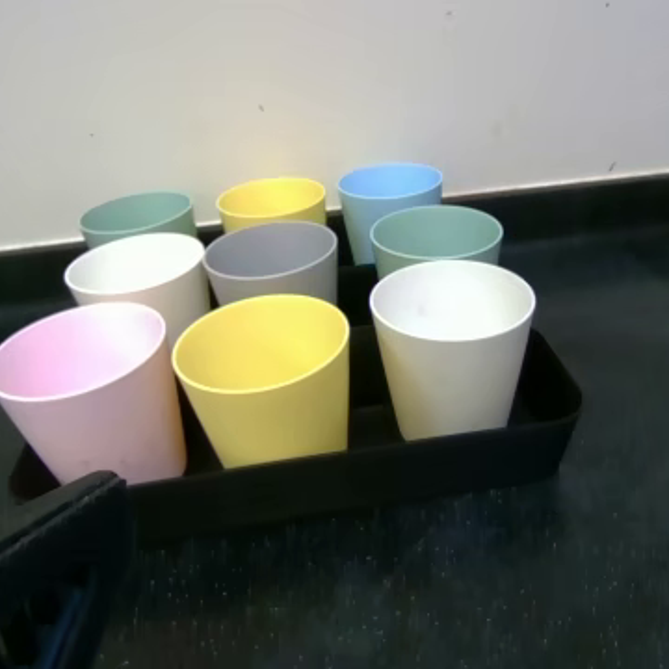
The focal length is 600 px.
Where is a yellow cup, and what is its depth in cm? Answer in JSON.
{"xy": [259, 359], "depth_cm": 28.7}
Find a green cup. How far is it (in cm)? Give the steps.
Position in the image: (441, 231)
Edges: (371, 244), (502, 229)
Size in pixels = sqrt((502 - 371)**2 + (244 - 229)**2) = 132 px
True size ~ 7.5 cm
Distance = focal length * true size / size in pixels = 600 * 7.5 / 132 = 34.1 cm
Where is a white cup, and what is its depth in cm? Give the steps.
Position in the image: (454, 305)
Edges: (446, 261), (471, 430)
Size in pixels = sqrt((471 - 446)**2 + (430 - 261)**2) = 171 px
True size ~ 8.5 cm
Distance = focal length * true size / size in pixels = 600 * 8.5 / 171 = 29.8 cm
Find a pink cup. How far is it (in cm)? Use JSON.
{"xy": [77, 372], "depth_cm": 28.2}
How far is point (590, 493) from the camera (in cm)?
28.7
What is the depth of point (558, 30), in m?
0.452
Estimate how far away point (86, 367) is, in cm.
28.5
